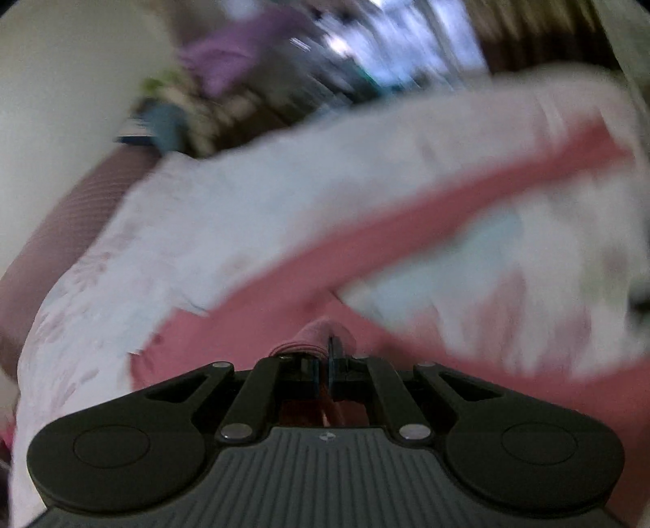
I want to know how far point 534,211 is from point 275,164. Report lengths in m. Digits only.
0.770
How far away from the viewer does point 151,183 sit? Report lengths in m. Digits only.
1.512
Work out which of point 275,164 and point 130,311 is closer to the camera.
point 130,311
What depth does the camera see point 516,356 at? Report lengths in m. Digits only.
0.199
